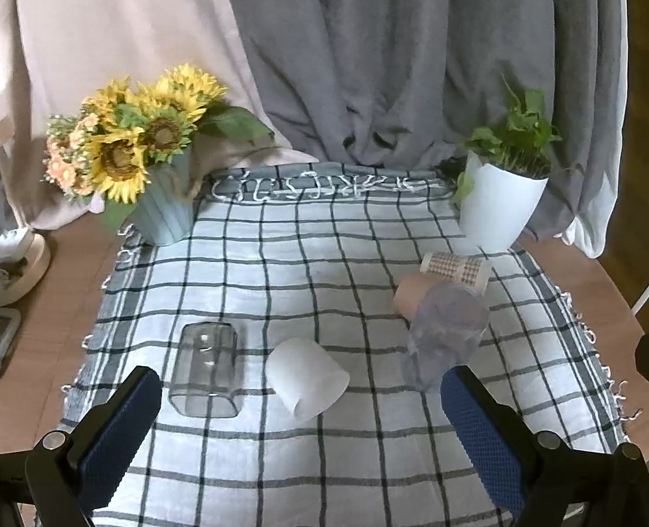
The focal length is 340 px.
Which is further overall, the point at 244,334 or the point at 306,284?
the point at 306,284

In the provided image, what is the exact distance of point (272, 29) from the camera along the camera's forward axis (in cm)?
43.7

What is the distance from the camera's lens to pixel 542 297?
0.462m

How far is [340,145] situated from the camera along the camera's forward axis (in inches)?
23.50

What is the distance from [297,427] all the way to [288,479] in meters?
0.057

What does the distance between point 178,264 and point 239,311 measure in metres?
0.143

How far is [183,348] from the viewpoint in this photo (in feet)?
1.214

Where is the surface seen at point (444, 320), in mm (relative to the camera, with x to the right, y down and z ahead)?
(106, 50, 284)

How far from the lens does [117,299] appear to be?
434 millimetres

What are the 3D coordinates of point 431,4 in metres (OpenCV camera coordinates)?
(0.163, -0.379, 0.375)

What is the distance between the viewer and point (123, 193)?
36.0cm

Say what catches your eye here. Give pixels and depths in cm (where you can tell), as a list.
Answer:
- white cup [307,378]: 29.8 cm
- sunflower vase [163,211]: 47.5 cm
- patterned paper cup [456,268]: 42.3 cm
- clear glass [208,367]
- checked cloth [305,493]: 27.0 cm
- white plant pot [498,211]: 48.5 cm

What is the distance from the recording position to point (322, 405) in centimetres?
33.3

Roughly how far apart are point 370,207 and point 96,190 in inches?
17.86

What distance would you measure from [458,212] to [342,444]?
18.90 inches

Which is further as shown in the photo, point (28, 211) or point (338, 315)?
point (28, 211)

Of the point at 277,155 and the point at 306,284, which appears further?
the point at 277,155

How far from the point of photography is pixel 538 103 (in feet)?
1.411
